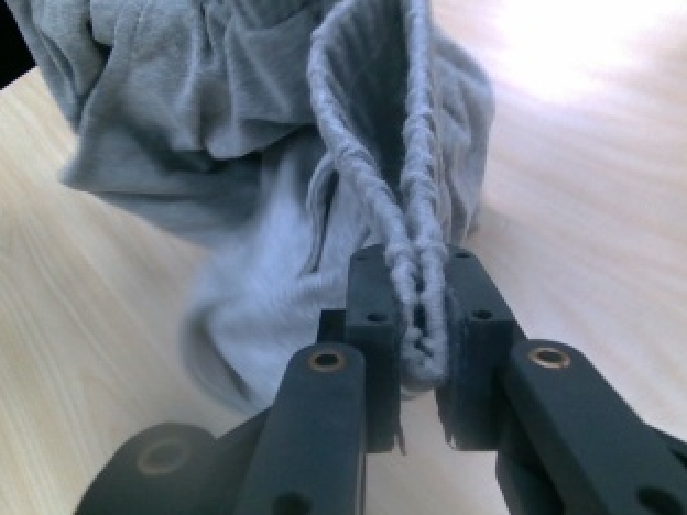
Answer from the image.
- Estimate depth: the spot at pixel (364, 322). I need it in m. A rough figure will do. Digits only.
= 0.08
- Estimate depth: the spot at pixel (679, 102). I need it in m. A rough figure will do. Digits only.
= 0.26
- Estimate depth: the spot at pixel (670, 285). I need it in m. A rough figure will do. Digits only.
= 0.20
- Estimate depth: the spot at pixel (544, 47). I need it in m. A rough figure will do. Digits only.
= 0.31
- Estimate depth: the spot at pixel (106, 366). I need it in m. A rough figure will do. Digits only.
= 0.27
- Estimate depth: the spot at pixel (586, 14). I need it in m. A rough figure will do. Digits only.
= 0.32
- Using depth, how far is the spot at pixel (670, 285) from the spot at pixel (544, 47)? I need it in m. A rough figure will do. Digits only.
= 0.19
